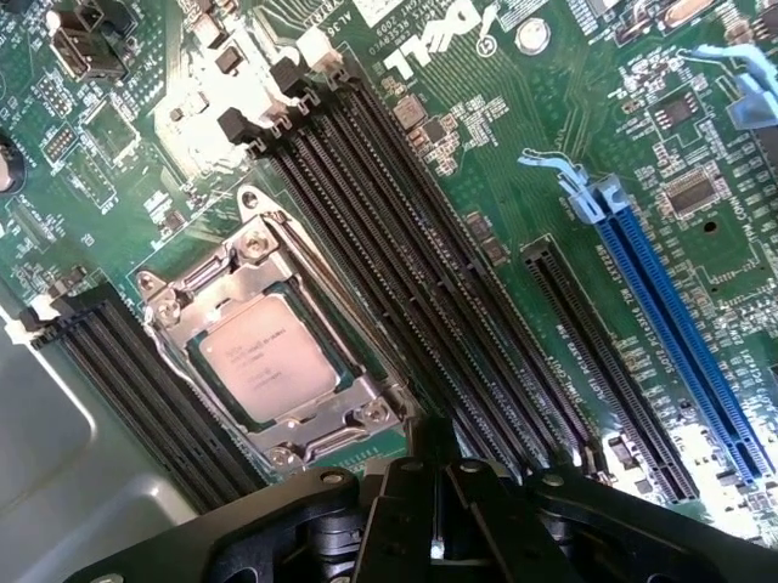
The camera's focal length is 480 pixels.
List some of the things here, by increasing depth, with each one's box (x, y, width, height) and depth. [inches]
- silver CPU processor: [136, 187, 275, 287]; 6.3 in
- green motherboard: [0, 0, 778, 545]; 6.3 in

